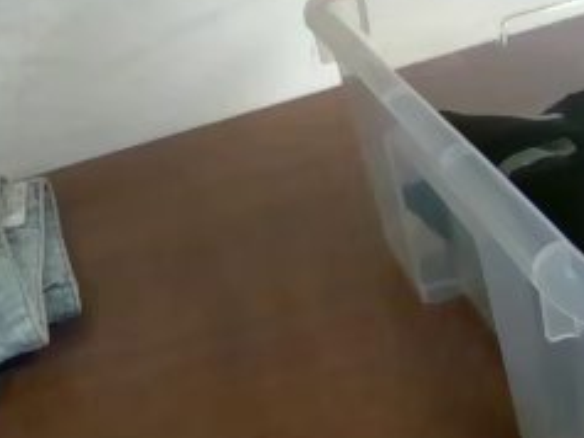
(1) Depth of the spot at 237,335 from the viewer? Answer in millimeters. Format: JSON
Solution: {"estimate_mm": 401}
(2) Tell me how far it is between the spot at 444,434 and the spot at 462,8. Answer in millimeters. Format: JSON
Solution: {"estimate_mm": 205}
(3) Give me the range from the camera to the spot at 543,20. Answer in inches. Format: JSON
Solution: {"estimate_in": 16}
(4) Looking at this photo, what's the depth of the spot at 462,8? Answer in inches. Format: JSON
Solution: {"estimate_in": 16}
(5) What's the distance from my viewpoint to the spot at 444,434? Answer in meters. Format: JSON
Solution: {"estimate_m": 0.32}
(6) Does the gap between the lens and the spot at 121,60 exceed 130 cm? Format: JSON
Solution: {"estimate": false}
